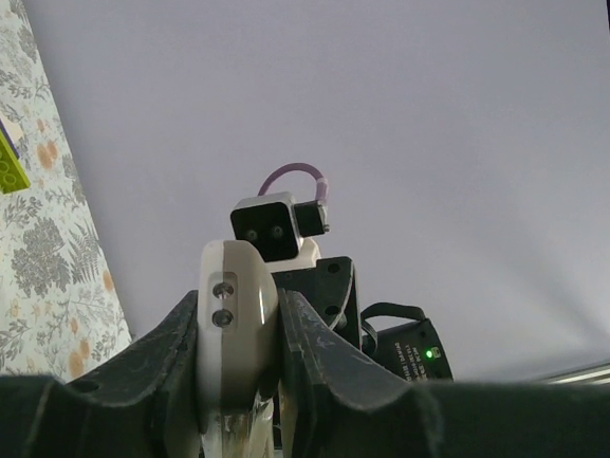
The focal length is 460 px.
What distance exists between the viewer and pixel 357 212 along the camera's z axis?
0.846 meters

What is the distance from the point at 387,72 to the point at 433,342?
1.980 ft

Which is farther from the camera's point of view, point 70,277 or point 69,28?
point 69,28

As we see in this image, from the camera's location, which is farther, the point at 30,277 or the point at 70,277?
the point at 70,277

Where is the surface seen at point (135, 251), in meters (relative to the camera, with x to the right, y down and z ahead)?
(-0.312, 0.041, 0.806)

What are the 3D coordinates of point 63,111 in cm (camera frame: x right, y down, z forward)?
(-41.8, -20.5, 75.0)

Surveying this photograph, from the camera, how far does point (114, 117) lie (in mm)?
765

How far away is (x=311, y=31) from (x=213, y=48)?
0.556 ft

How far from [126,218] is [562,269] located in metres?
0.823

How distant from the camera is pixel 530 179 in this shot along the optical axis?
2.852 ft

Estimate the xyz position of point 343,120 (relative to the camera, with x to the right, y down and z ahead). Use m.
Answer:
(0.064, -0.190, 0.815)

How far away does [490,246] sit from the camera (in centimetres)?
88.7

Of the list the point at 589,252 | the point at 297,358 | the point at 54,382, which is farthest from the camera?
the point at 589,252

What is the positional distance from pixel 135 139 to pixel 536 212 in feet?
2.421

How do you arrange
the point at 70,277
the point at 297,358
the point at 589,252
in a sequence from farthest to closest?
the point at 589,252, the point at 70,277, the point at 297,358

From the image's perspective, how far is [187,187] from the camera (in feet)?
2.631

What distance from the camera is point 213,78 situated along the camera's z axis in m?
0.778

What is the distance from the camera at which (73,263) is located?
63.7 centimetres

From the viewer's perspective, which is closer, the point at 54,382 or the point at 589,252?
the point at 54,382

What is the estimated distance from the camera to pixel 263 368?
0.358 feet

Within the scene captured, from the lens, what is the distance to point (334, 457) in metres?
0.058

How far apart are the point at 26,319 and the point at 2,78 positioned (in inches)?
12.75

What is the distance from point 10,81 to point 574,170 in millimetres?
936
